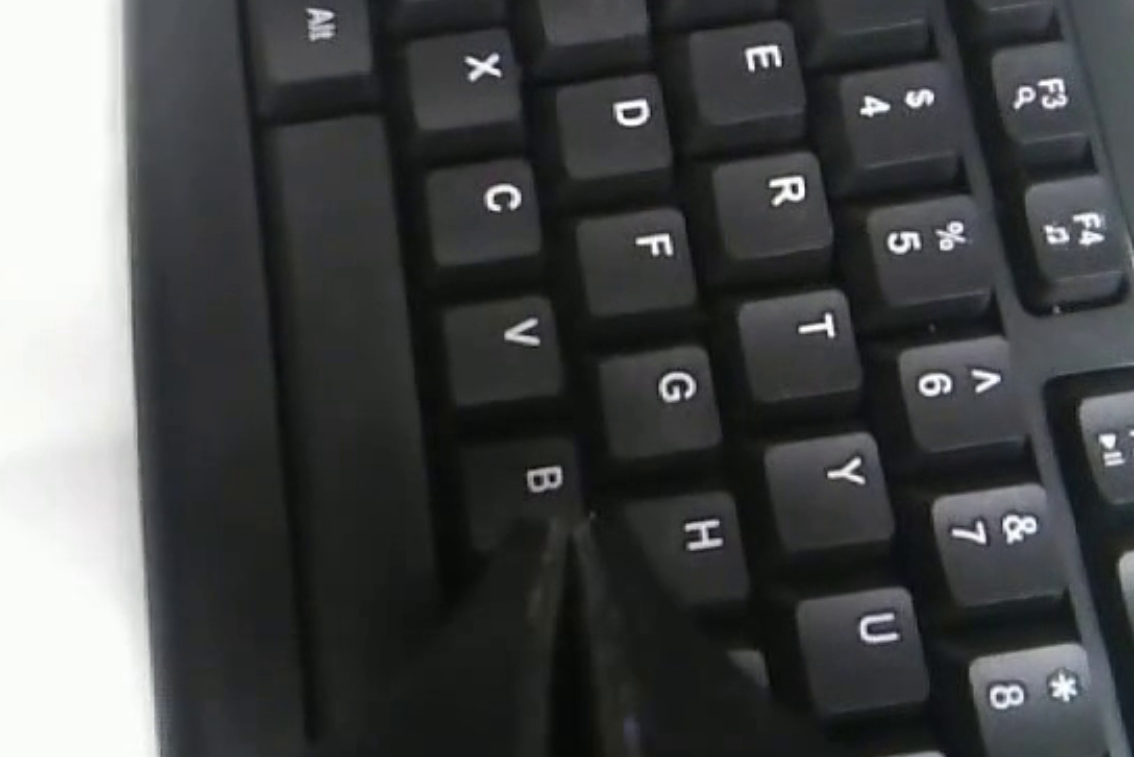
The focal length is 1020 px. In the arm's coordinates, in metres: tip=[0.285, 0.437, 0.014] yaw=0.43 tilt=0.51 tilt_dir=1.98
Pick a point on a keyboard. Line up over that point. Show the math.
Keyboard: at (766, 213)
Where the gripper would land: (566, 641)
Gap right in the picture ~ 0.026 m
Gap up in the picture ~ 0.055 m
Picture right, in the arm's axes = (cos(yaw), sin(yaw)) = (cos(0.43), sin(0.43)) = (0.909, 0.417)
Picture up, in the arm's axes = (-sin(yaw), cos(yaw)) = (-0.417, 0.909)
Move = gap right * picture right + gap up * picture up = 0.026 * (0.909, 0.417) + 0.055 * (-0.417, 0.909) = (0.001, 0.061) m
Goal = tip + move = (0.285, 0.437) + (0.001, 0.061) = (0.286, 0.498) m
Length of the move = sqrt(0.001**2 + 0.061**2) = 0.061 m
Lined up already (within 0.02 m)? 0.061 >= 0.02, so no
